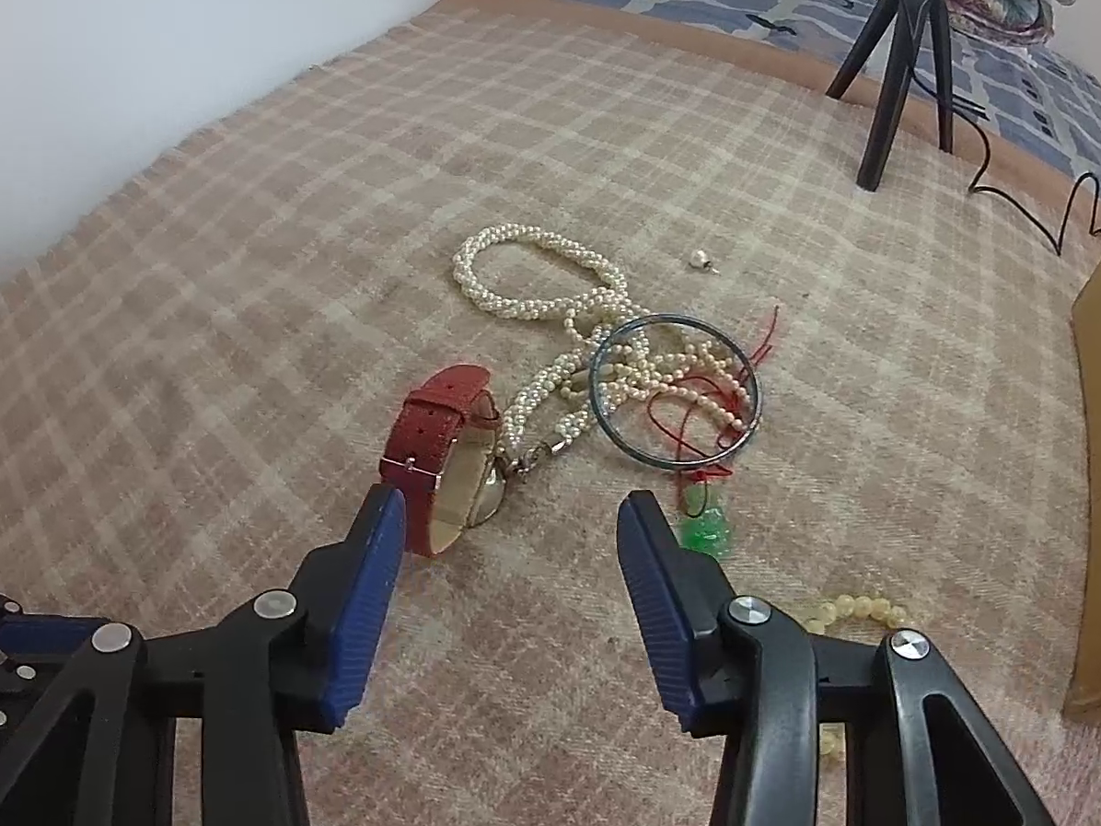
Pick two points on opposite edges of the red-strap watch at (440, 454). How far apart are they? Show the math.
Physical span ≈ 6.3 cm
Opposite edges: (407, 550), (471, 364)
Span in the image = √((471 - 407)² + (550 - 364)²) = 197 px
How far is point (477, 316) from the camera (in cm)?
25.6
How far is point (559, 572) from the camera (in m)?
0.178
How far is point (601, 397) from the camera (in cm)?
21.6
